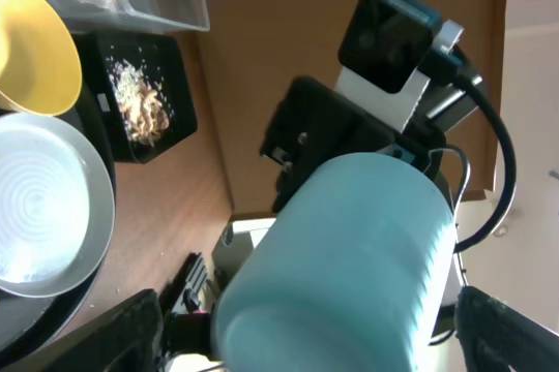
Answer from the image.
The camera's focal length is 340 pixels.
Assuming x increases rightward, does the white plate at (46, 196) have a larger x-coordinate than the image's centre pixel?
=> No
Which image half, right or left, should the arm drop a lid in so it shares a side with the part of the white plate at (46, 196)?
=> Left
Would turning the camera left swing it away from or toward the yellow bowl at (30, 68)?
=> Toward
